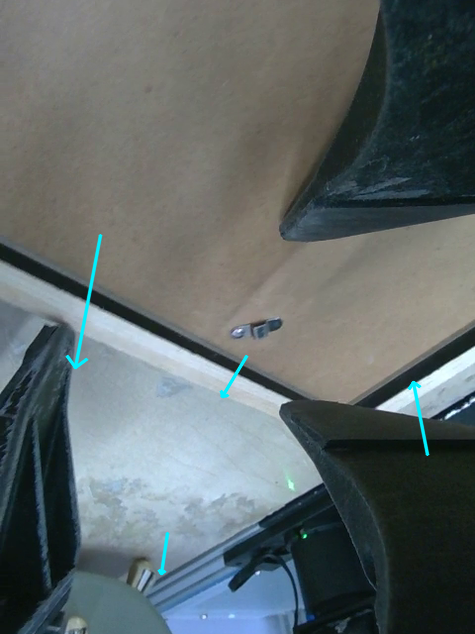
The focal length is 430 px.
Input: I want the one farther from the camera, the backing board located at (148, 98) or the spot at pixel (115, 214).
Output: The spot at pixel (115, 214).
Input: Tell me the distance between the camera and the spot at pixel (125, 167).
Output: 128 millimeters.
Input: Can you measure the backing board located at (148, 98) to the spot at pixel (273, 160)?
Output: 41 millimeters.
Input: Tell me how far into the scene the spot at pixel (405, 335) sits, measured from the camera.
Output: 211 millimeters.
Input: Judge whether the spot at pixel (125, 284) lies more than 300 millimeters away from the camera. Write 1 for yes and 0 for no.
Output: 0
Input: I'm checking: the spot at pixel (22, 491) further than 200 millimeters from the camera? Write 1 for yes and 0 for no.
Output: 0
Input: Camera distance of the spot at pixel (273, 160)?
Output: 135 millimeters.
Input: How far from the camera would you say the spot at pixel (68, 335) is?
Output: 150 millimeters.
